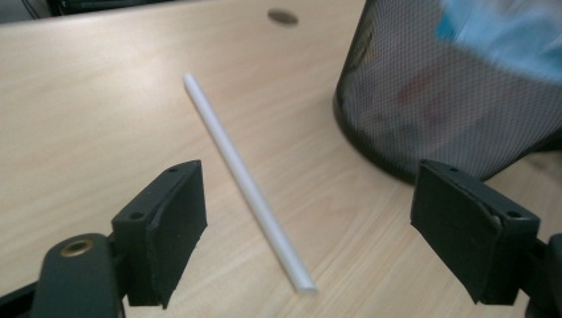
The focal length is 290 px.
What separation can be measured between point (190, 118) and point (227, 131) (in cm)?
3.6

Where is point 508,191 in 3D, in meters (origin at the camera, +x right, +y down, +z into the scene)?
(0.235, 0.033, 0.295)

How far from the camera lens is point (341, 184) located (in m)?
0.252

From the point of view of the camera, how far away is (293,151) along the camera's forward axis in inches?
10.44

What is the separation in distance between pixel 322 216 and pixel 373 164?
8.3 cm

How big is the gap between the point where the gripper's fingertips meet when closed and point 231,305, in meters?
0.109

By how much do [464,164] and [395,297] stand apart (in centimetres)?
13.0

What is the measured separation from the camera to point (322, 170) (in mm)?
259

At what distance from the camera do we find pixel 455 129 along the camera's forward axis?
224 mm

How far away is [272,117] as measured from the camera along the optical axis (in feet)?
0.946

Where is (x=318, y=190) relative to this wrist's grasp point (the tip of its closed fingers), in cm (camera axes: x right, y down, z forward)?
(2.2, 1.9, 13.0)

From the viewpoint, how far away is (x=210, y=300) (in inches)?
6.84

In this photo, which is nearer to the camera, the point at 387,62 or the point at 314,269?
the point at 314,269

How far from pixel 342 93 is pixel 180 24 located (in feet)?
0.743

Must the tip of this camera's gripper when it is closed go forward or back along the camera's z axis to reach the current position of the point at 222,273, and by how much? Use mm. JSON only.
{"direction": "forward", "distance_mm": 71}

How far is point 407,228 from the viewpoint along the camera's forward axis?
9.36 inches

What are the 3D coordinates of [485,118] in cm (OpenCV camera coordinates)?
(15.4, -3.1, 21.5)

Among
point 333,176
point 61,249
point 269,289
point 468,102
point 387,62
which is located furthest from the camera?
point 333,176

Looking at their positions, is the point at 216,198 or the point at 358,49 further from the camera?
the point at 358,49

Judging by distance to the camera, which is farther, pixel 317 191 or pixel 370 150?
pixel 370 150

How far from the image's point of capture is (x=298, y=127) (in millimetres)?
287

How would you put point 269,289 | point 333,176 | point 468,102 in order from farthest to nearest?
point 333,176 → point 468,102 → point 269,289

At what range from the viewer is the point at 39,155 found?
0.684ft

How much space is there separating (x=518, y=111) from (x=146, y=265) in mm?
257

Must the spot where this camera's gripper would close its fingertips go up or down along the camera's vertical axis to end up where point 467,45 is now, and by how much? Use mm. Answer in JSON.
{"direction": "up", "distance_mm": 60}

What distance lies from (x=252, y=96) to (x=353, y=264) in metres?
0.190

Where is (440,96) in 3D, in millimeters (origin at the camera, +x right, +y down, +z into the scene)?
(118, -47, 212)
